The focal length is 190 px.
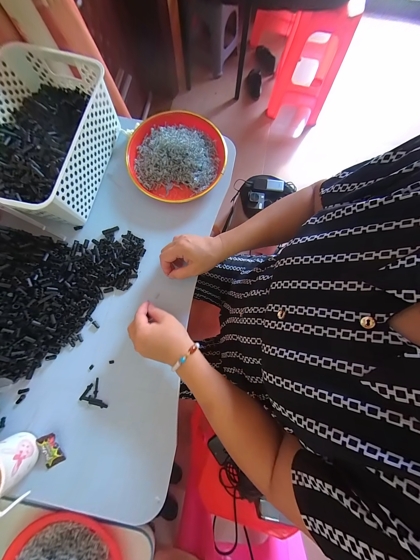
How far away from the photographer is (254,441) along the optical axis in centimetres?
25.5

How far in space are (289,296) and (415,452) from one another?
0.157m

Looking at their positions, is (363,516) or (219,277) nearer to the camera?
(363,516)

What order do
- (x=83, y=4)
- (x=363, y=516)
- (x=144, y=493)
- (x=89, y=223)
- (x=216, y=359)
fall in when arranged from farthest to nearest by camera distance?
(x=83, y=4) > (x=216, y=359) > (x=89, y=223) > (x=144, y=493) > (x=363, y=516)

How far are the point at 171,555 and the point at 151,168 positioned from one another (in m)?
1.069

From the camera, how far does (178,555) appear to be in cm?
56.2

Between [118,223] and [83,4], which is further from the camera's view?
[83,4]

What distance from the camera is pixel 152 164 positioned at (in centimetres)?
42.1

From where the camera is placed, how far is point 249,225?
36.3cm

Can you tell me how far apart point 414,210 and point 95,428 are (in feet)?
1.805

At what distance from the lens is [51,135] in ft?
1.208

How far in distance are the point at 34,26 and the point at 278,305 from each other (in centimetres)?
66.4

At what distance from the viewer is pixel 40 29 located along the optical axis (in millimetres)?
361

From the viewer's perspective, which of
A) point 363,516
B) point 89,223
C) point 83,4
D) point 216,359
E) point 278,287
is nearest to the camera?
point 363,516

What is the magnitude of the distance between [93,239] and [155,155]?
0.228 meters

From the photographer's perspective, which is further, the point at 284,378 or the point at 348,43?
the point at 348,43

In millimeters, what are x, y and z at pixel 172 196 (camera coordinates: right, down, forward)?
(-86, -194, 442)

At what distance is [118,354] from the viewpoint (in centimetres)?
37.9

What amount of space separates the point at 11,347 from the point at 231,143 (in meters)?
0.615

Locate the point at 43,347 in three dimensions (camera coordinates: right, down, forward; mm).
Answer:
(-321, 130, 367)

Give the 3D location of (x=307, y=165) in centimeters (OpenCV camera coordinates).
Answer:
(92.1, -107.7, 179.5)

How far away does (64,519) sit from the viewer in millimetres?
361

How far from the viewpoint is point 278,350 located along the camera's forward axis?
234 mm
